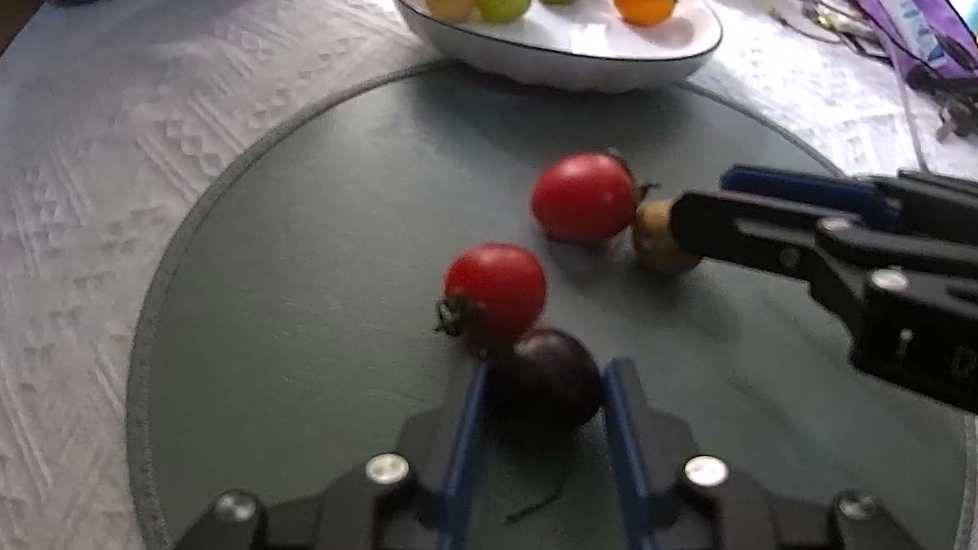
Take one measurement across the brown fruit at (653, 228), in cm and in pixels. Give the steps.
Physical size ~ 2.5 cm
Edges: (640, 204), (677, 274)
Apparent size = sqrt((677 - 640)**2 + (274 - 204)**2) = 79 px
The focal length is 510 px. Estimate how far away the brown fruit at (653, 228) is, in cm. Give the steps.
Depth = focal length * physical size / apparent size = 510 * 2.5 / 79 = 16.1 cm
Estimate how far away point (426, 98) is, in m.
0.21
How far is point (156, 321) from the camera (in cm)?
12.3
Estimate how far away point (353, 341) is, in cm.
13.5
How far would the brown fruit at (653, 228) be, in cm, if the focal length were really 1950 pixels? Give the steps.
Depth = focal length * physical size / apparent size = 1950 * 2.5 / 79 = 61.7 cm
